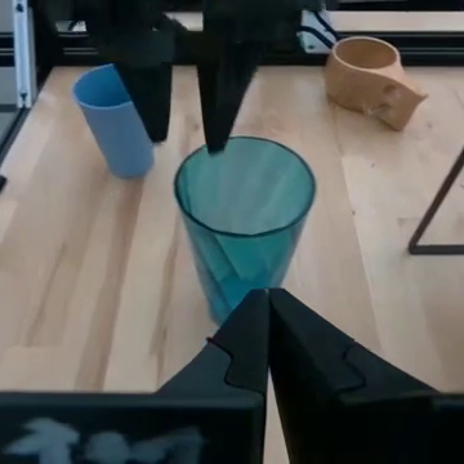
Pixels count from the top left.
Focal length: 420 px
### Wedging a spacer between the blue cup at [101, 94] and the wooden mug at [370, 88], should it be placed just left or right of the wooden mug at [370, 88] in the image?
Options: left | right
left

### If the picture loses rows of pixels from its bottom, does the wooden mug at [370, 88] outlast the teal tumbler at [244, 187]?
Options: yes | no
yes

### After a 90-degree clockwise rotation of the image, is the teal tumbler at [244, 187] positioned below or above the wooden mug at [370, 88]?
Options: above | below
above

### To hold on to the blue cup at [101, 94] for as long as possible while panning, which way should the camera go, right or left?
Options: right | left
left

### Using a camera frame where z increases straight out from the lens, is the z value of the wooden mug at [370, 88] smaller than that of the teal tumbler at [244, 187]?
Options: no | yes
no

